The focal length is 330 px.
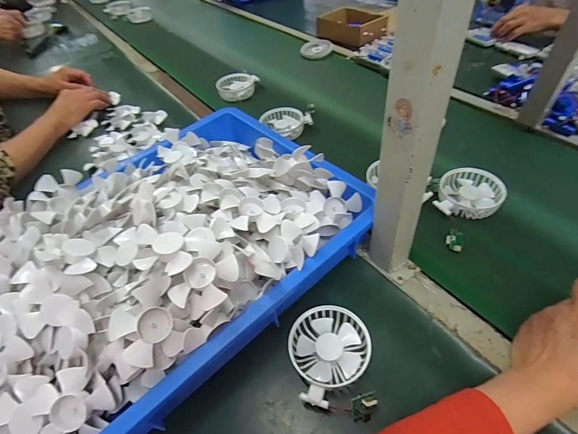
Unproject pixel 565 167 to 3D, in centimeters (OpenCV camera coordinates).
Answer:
(47.5, -8.5, 56.4)

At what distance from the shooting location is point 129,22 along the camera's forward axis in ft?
4.05

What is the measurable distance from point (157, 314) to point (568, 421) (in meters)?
0.41

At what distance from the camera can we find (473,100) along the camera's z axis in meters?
0.68

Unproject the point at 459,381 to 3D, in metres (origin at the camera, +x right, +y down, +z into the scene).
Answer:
(0.181, 0.175, 0.346)

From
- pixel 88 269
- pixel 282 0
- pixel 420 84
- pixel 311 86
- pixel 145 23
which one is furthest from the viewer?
pixel 282 0

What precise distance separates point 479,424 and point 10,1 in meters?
1.96

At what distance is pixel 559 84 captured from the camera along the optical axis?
554 millimetres

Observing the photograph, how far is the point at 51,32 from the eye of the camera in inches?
47.49

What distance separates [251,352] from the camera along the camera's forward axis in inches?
15.48

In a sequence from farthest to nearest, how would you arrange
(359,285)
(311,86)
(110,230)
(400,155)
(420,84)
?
1. (311,86)
2. (359,285)
3. (110,230)
4. (400,155)
5. (420,84)

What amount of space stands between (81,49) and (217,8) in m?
0.50

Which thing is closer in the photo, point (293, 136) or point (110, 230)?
point (110, 230)

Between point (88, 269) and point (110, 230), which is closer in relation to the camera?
point (88, 269)

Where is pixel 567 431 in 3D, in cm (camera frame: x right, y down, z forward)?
(25.8, 19.8, 30.0)

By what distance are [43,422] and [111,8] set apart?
1.47 metres

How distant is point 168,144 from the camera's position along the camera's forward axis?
22.05 inches

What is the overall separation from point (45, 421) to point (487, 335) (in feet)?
1.50

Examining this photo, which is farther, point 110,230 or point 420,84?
point 110,230

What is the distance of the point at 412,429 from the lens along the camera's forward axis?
28.2 centimetres

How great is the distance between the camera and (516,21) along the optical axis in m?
0.80

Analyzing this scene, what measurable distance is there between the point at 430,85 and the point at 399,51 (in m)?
0.04

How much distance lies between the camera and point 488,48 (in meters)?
0.85
